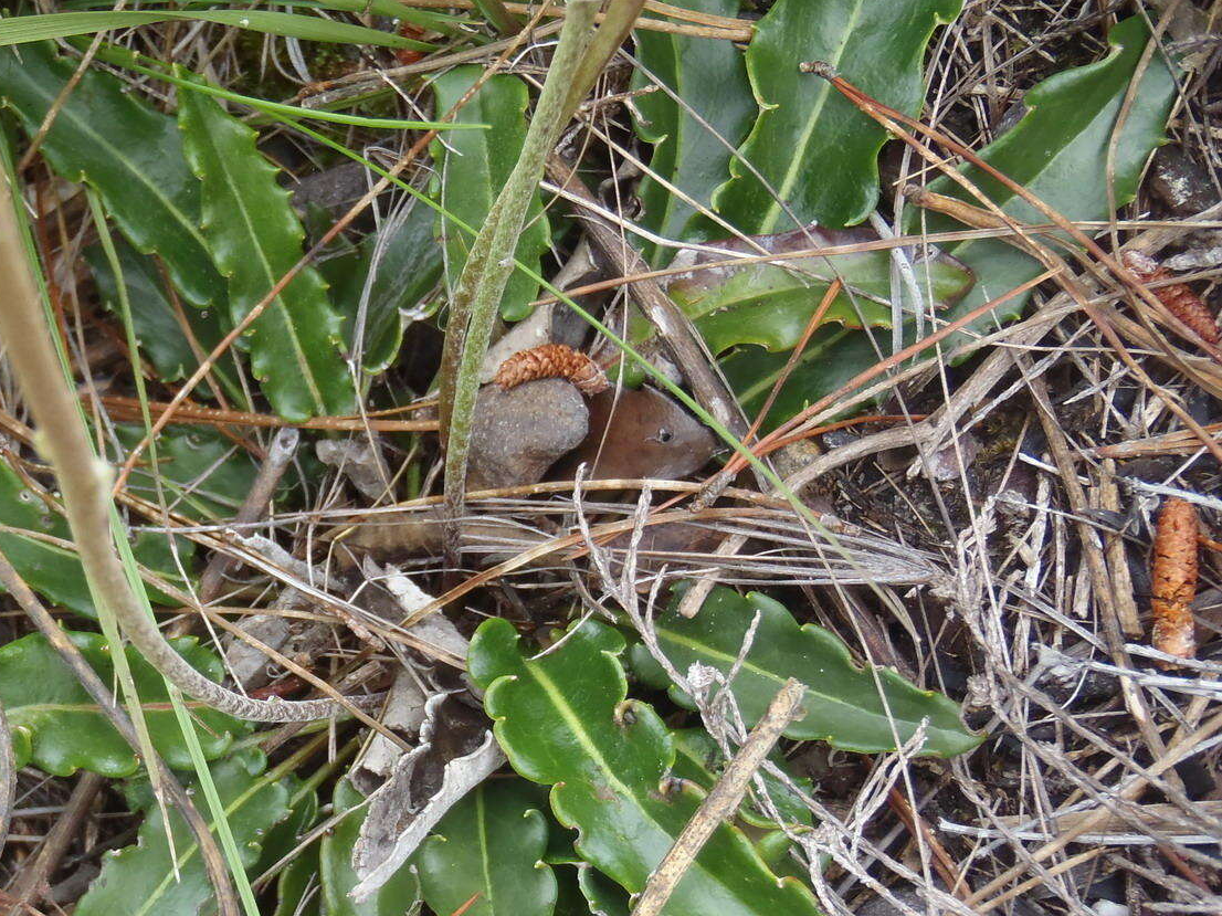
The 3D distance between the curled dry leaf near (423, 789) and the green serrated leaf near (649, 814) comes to 1.5 in.
